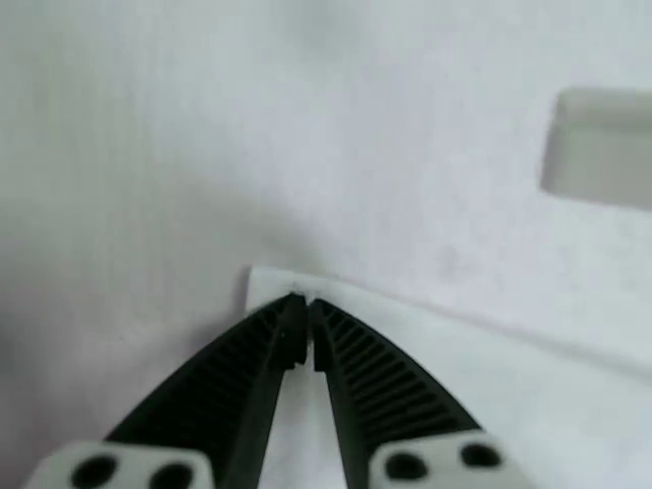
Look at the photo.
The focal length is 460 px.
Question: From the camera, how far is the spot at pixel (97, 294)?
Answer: 12.8 centimetres

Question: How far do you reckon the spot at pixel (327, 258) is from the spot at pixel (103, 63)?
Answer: 7.6 centimetres

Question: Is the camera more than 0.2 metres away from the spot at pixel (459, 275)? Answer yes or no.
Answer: No

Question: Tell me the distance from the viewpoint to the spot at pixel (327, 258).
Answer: 12.5 centimetres

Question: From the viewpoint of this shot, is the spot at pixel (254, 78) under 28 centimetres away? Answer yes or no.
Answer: Yes

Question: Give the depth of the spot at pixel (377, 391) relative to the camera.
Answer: 9.4 centimetres

